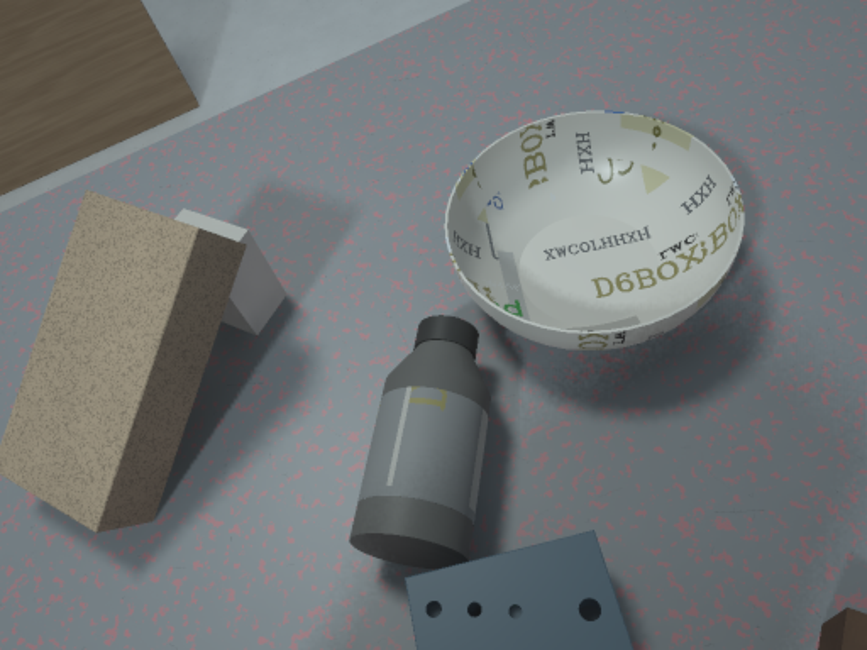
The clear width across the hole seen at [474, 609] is 0.5 cm.
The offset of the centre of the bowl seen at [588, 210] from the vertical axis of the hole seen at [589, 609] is 17.9 cm.
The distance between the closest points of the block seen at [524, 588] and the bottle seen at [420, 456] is 0.4 cm.
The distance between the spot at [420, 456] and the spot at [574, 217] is 17.9 cm.
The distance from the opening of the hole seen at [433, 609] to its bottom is 0.7 cm.
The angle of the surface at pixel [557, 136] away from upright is 12°.
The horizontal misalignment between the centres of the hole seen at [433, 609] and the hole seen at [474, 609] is 1.5 cm.
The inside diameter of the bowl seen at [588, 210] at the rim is 13.6 cm.
